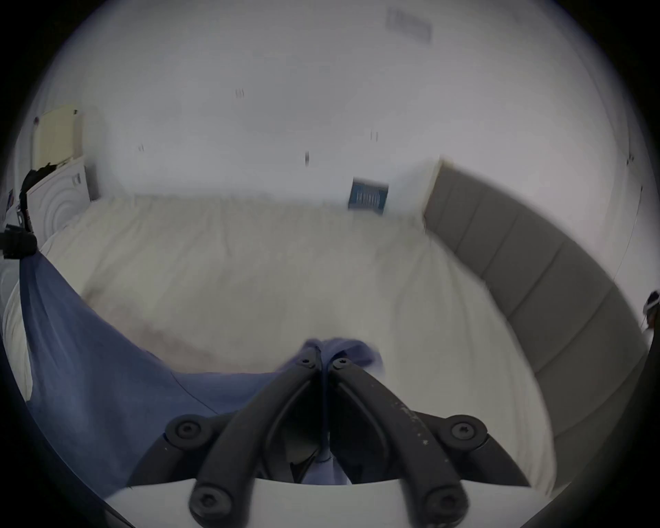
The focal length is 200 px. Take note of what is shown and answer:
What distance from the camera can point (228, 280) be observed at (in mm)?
371

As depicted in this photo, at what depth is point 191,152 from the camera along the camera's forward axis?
695mm

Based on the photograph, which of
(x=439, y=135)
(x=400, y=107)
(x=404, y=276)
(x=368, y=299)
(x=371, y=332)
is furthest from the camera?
(x=439, y=135)

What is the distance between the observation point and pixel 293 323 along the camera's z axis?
32.6 centimetres

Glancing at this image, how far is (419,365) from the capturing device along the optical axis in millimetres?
288

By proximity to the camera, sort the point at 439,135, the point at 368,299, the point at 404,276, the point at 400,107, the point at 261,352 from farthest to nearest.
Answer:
the point at 439,135 > the point at 400,107 > the point at 404,276 > the point at 368,299 > the point at 261,352

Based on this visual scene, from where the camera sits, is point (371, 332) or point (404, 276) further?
point (404, 276)

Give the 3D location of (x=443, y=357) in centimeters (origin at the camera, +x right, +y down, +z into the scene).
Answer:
(21.1, 17.4, 29.9)

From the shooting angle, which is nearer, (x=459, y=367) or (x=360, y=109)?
(x=459, y=367)

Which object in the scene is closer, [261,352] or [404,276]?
[261,352]

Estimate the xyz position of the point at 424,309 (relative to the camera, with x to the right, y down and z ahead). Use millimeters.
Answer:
(209, 99, 393)

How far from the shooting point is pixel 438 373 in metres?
0.273

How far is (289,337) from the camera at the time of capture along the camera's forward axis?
0.995 ft

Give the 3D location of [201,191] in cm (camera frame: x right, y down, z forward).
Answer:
(-66.2, -37.3, 81.7)

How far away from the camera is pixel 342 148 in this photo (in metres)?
0.766

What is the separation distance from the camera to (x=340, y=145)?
75.6 centimetres

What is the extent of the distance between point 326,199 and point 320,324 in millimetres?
705

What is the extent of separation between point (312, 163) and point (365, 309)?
2.320 ft

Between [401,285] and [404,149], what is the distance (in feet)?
2.246

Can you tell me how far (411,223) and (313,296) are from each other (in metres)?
0.666

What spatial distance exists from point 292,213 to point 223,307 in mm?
478

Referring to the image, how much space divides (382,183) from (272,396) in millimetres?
954

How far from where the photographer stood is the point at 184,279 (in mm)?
343
